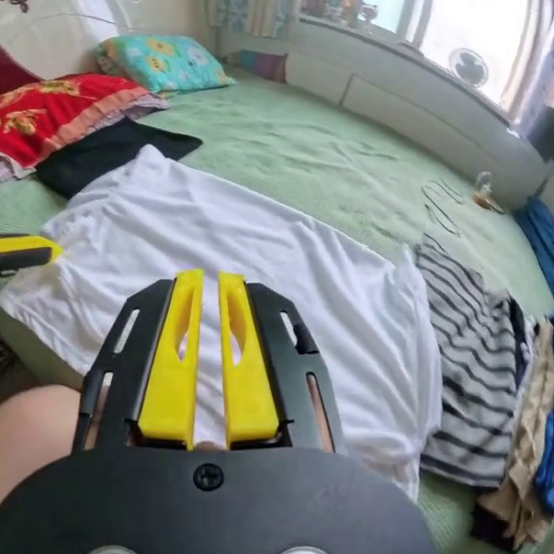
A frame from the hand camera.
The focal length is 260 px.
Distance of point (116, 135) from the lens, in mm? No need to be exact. 415 mm
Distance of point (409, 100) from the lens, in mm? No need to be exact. 996 mm
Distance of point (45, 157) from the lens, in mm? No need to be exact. 335 mm
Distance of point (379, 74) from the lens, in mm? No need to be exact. 969 mm
